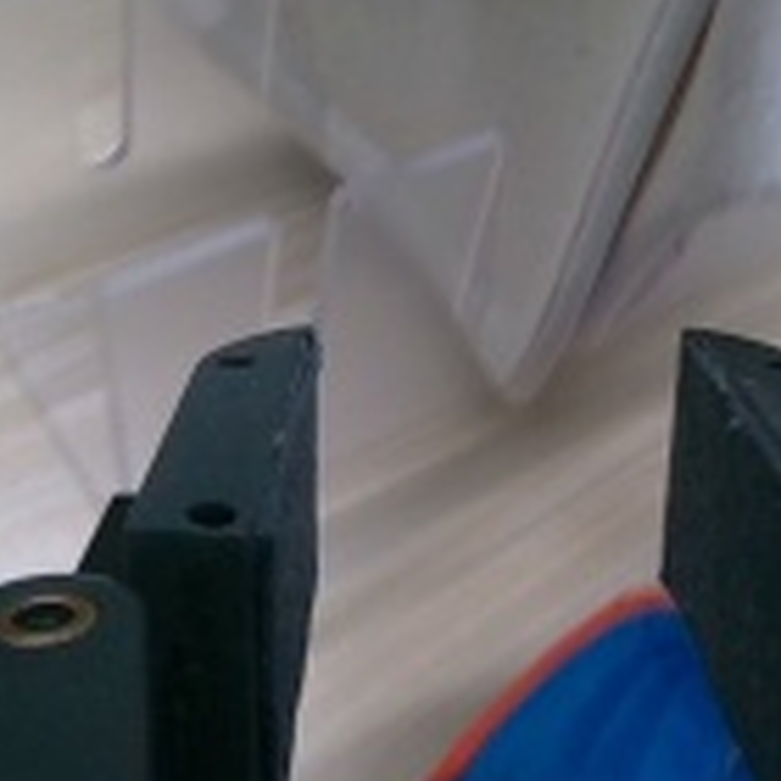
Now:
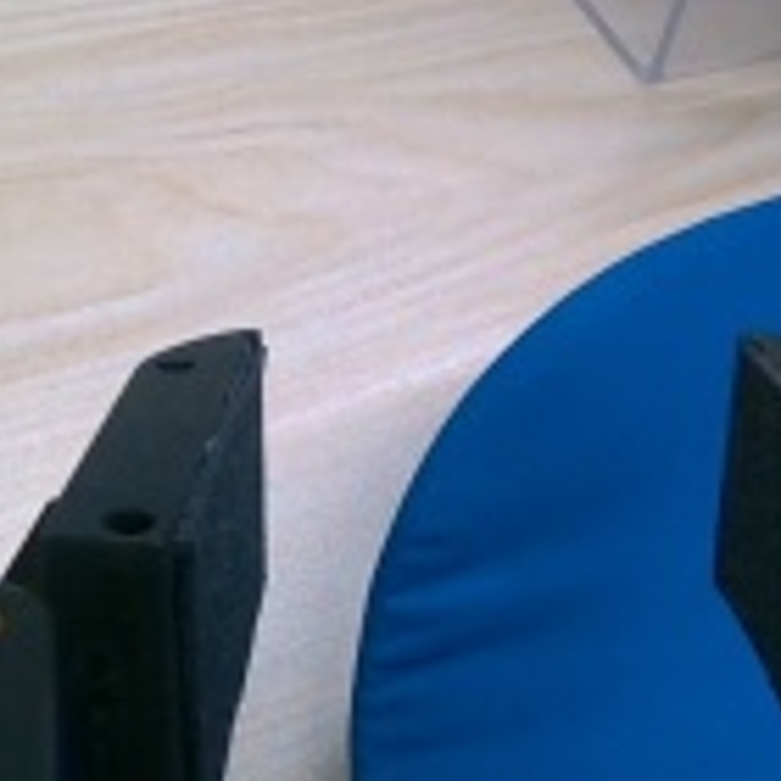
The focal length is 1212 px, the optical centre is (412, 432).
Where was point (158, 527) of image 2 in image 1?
on the gripper
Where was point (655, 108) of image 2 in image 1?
hidden
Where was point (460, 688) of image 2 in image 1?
out of view
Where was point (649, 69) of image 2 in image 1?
hidden
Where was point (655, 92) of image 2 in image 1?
hidden
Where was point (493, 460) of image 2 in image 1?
out of view
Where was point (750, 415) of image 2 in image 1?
on the gripper
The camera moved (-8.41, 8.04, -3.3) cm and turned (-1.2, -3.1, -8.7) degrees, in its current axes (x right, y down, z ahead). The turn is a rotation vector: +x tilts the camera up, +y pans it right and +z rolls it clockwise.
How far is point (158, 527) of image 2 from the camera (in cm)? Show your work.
Match in image 1: it moves with the camera, so can't triangulate
Estimated depth ≈ 7.9 cm
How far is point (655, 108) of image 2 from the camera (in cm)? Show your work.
Match in image 1: hidden, so can't triangulate
Estimated depth ≈ 23.8 cm
